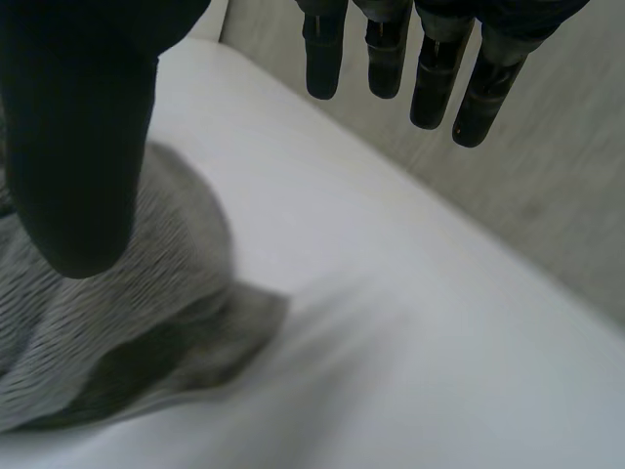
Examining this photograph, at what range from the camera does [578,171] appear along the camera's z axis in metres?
0.549

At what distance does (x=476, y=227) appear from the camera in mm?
654

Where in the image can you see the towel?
[118, 294]

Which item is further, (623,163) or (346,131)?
(346,131)

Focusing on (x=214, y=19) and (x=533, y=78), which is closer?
(x=533, y=78)

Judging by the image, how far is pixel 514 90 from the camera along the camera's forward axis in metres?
0.581

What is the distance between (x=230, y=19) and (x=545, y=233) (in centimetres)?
81.5

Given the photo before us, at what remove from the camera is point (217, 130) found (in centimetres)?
59.0

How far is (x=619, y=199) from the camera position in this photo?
527 millimetres

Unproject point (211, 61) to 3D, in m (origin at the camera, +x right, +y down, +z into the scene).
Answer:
(-0.209, -0.365, 0.821)

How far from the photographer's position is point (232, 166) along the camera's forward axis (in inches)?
20.86

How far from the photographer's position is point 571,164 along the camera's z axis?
552 millimetres

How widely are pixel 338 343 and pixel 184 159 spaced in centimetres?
29.9

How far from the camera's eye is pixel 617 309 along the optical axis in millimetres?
552

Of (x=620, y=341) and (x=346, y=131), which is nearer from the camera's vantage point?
(x=620, y=341)

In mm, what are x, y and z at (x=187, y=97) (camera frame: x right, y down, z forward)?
(-202, -222, 635)

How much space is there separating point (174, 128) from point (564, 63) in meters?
0.556

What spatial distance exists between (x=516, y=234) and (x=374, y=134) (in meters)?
0.307
